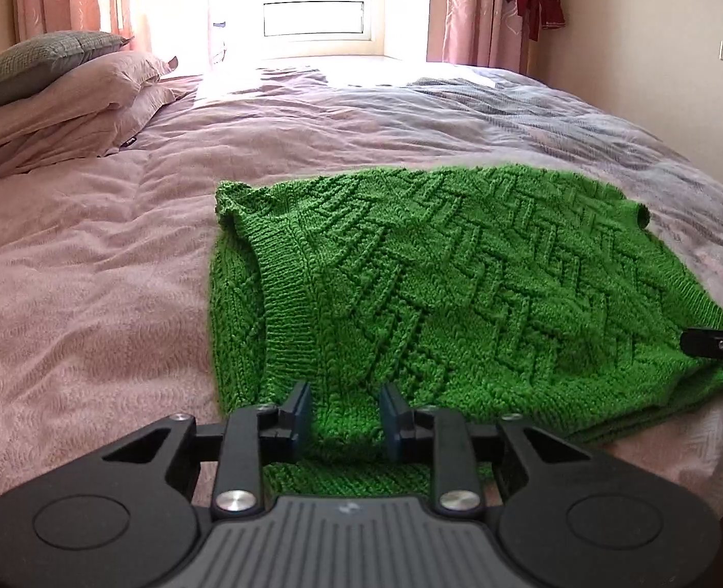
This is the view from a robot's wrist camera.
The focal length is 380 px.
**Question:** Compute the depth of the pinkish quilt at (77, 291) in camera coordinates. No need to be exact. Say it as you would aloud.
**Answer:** twenty-five centimetres

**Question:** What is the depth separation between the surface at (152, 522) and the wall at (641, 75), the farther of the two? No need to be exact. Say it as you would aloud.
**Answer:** one hundred twenty centimetres

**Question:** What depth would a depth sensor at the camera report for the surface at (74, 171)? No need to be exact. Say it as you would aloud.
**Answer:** forty-six centimetres

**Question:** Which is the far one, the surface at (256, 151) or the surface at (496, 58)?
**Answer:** the surface at (496, 58)

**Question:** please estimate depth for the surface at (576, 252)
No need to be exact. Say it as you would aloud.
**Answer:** twenty-five centimetres

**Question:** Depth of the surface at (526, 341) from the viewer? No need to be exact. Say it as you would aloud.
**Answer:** nineteen centimetres

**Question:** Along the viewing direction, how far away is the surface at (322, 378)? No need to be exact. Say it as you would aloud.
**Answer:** seventeen centimetres

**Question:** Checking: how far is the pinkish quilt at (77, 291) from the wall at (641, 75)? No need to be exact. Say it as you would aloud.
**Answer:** two hundred sixteen centimetres

